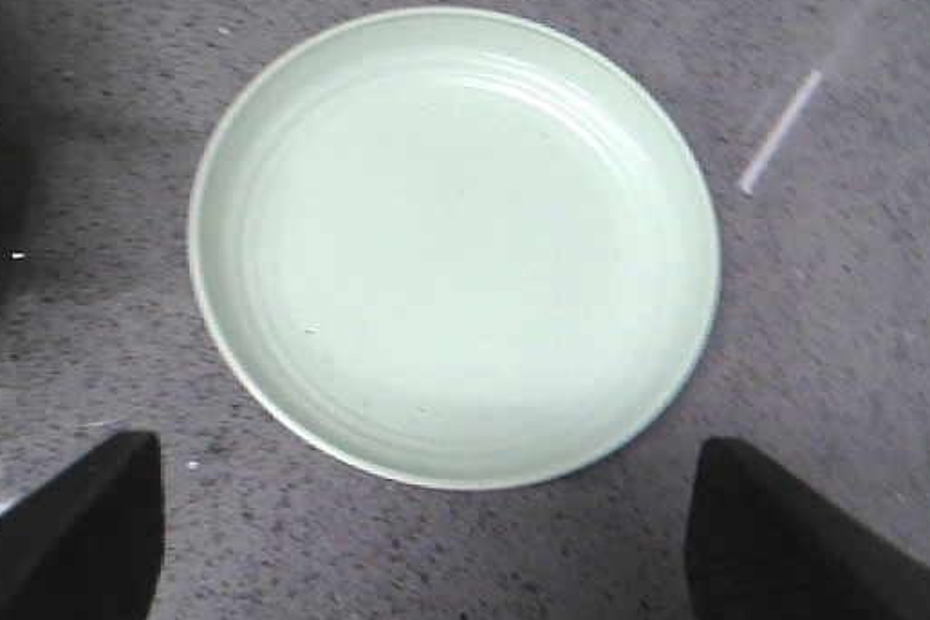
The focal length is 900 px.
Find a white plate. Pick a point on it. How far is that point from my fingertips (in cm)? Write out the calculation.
Where the fingertips would meet: at (436, 502), depth ~ 12.0 cm
White plate: at (457, 252), depth ~ 35.3 cm
Ahead = object depth - fingertip depth = 35.3 - 12.0 = 23.3 cm
Right of the fingertips ~ 0.8 cm
Down from the fingertips ~ -4.1 cm
Straight-line distance = sqrt(ahead**2 + right**2 + down**2) = sqrt(23.3**2 + 0.8**2 + (-4.1)**2) = 23.7 cm
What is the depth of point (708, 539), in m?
0.11
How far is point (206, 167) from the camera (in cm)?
33.9
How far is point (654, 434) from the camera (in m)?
0.34
